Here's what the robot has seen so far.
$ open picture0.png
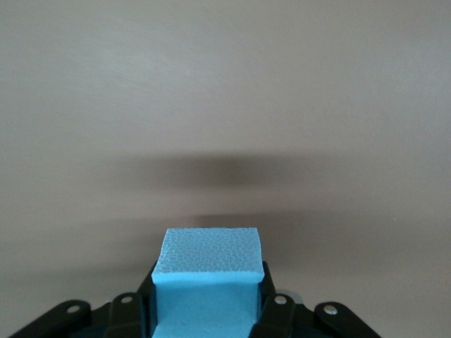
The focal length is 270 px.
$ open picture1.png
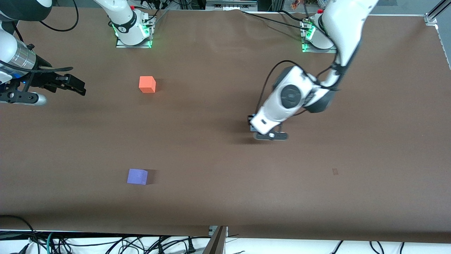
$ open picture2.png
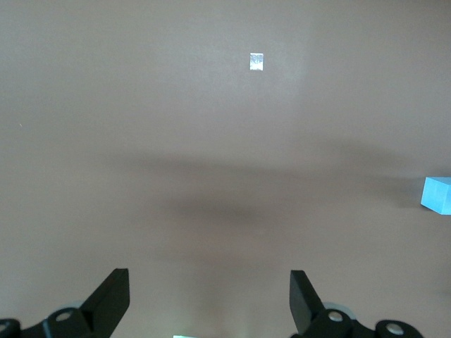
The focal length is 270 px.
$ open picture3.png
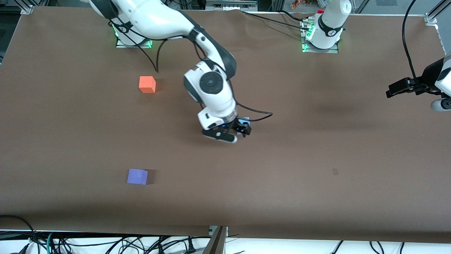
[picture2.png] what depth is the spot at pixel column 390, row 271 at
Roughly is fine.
around 0.62 meters
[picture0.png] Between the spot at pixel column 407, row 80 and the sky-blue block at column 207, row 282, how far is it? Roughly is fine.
around 0.23 meters
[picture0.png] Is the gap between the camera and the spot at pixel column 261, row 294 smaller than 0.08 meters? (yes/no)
no
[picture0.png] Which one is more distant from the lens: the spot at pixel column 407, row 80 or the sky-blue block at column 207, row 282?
the spot at pixel column 407, row 80
